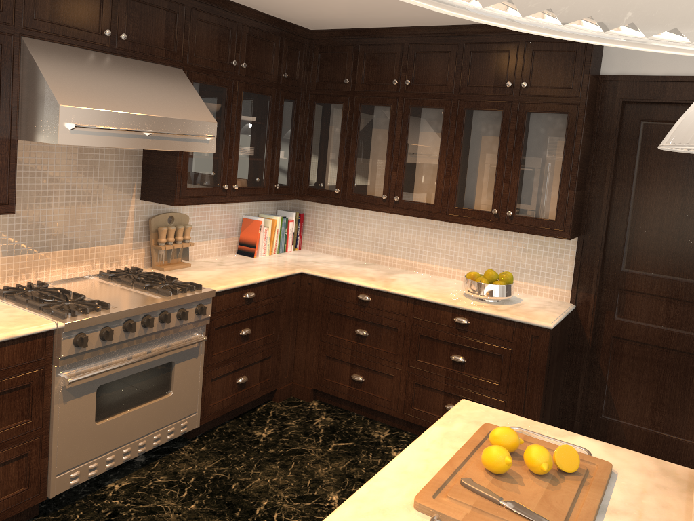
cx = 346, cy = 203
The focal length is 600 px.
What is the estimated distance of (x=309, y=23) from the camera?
414 cm

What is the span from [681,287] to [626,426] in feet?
3.07

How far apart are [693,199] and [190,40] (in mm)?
3067

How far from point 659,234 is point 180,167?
9.46 feet

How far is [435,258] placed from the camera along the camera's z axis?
168 inches

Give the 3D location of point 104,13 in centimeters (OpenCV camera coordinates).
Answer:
(-120, -94, 295)

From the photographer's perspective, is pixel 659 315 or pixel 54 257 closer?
pixel 54 257

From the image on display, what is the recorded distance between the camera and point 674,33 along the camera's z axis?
0.62 ft

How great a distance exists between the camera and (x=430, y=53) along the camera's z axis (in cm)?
392

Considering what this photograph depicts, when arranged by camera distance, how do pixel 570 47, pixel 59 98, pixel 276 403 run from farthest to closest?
pixel 276 403
pixel 570 47
pixel 59 98

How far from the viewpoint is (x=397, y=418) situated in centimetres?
385

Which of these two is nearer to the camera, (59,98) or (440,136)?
(59,98)

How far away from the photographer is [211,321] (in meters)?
3.44

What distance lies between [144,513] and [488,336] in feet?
6.57

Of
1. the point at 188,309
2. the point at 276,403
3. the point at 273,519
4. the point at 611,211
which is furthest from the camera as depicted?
the point at 276,403

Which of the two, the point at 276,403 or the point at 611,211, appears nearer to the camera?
the point at 611,211

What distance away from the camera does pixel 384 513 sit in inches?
56.3

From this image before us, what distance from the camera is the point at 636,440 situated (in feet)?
12.1

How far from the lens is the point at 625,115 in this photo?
3662 millimetres

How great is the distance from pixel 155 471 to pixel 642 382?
288cm

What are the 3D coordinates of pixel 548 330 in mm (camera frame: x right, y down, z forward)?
(1102, 689, 3269)

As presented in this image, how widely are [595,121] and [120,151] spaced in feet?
9.34

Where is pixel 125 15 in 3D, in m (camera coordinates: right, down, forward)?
(-1.13, -0.96, 3.05)
